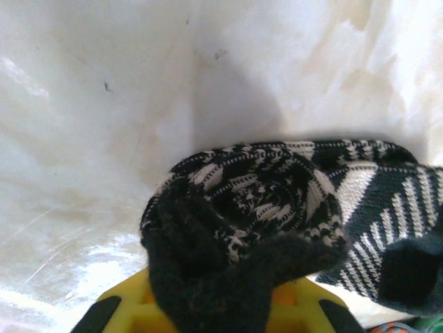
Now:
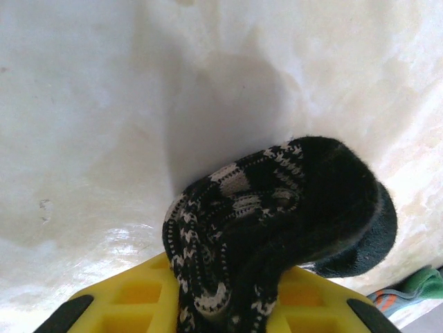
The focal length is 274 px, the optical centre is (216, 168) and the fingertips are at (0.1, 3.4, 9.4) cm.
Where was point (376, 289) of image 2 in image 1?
[389, 320]
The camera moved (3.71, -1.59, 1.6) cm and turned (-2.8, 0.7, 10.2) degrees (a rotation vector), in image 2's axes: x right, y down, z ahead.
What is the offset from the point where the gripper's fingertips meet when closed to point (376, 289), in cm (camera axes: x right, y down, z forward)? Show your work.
Match in image 1: (389, 320)
Lens distortion: small
Without the rotation = (389, 320) rotated by (2.8, -0.7, -10.2) degrees = (403, 271)
Disparity in x = 403 - 376 = 27 px
Pixels from centre = 403 - 216 = 187 px
Depth = (focal length * move right - pixels from centre * move ahead) / disparity = (274 * 3.71 - 187 * 1.6) / 27 = (1016.54 - 299.2) / 27 = 717.34 / 27 = 26.6 cm
Right of the camera ≈ 15.8 cm
Down from the camera ≈ 11.9 cm
From the fingertips = (right, down, depth) - fingertips = (15.8, 11.9, 26.6) - (0.1, 3.4, 9.4) = (15.7, 8.5, 17.2) cm
If I closed now, would that point be between the fingertips? no
